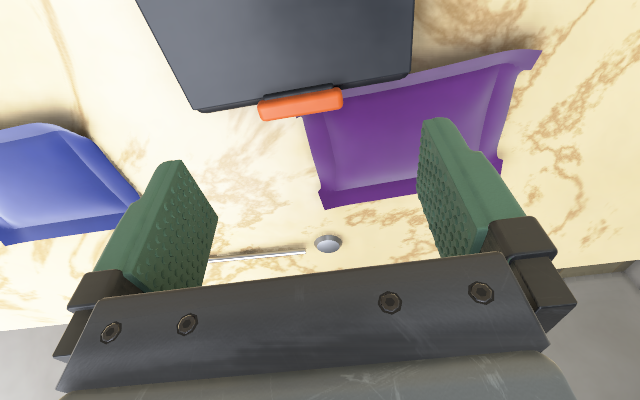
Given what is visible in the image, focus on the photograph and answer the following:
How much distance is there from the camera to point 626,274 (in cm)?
212.4

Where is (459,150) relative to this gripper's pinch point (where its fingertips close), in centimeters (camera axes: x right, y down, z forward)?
(5.1, -0.5, -3.4)

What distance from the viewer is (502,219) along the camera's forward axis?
0.249ft

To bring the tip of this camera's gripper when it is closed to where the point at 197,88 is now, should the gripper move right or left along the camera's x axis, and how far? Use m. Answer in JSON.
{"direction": "left", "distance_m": 0.078}

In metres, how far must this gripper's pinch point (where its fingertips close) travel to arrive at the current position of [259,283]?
0.069

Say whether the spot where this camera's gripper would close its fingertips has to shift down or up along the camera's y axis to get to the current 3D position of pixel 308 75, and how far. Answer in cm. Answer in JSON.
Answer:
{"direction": "up", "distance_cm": 7.2}

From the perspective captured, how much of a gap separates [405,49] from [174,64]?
0.485ft

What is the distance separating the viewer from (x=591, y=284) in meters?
2.117

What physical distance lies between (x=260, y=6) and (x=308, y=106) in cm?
6.3

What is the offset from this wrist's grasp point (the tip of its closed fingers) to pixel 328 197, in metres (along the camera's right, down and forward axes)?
(0.015, 0.008, 0.189)

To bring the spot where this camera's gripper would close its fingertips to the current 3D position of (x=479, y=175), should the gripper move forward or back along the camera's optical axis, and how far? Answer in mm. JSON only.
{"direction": "back", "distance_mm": 43}

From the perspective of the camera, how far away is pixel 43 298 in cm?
48.2

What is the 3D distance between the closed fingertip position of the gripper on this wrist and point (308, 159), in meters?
0.169

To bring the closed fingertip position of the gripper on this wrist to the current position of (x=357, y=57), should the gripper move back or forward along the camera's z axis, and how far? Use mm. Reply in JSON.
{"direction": "forward", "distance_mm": 64}

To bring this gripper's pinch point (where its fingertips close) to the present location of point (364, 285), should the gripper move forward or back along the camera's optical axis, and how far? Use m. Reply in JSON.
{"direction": "back", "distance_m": 0.066}

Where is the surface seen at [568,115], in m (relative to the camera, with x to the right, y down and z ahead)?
(0.224, -0.076, 0.272)

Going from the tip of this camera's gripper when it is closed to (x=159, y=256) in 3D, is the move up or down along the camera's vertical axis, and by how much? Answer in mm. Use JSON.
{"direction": "down", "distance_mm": 29}

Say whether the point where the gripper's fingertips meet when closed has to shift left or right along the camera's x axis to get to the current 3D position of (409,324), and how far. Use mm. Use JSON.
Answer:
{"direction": "right", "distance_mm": 23}

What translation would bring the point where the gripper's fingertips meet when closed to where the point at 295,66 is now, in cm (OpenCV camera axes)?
(-1.0, -7.6, 6.6)

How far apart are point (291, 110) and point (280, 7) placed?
0.060 m
